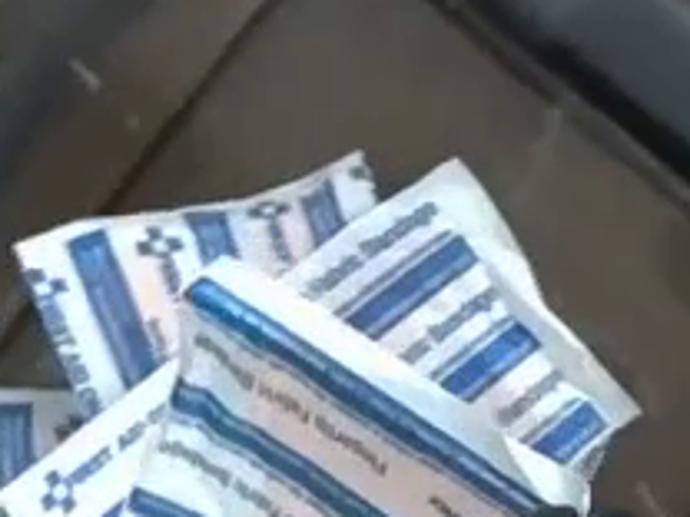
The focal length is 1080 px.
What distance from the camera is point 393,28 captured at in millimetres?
196

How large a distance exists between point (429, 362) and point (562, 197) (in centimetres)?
4.7

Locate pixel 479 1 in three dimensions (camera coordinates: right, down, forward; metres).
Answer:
(0.024, -0.045, 0.194)

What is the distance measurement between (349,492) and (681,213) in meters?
0.09

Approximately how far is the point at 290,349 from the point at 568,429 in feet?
0.16

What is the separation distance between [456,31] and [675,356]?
70 mm

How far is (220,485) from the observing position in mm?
155

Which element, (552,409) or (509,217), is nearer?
(552,409)

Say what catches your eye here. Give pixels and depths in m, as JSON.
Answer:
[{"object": "blue-printed packet", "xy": [320, 502], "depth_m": 0.149}]

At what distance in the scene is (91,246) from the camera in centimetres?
16.5

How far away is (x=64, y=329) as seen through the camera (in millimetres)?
165

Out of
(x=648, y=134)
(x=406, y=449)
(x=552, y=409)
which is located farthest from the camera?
(x=648, y=134)

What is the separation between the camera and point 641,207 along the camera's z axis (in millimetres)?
193

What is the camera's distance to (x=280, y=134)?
0.639ft

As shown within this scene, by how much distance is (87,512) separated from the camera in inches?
6.35

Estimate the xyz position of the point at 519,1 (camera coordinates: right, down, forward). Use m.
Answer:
(0.031, -0.044, 0.190)

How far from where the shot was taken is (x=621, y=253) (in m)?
0.19

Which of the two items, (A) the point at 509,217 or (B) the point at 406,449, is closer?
(B) the point at 406,449
